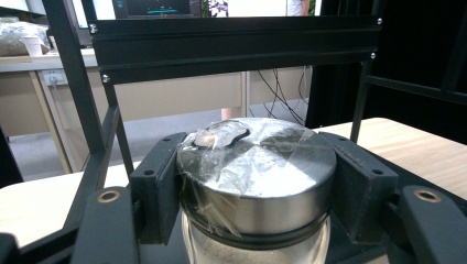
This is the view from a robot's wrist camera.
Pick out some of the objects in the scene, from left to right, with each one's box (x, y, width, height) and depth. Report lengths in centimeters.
black metal frame: [21, 0, 373, 263]; 6.3 cm
white cup: [22, 36, 21, 21]; 123.6 cm
white power socket: [42, 69, 26, 17]; 126.0 cm

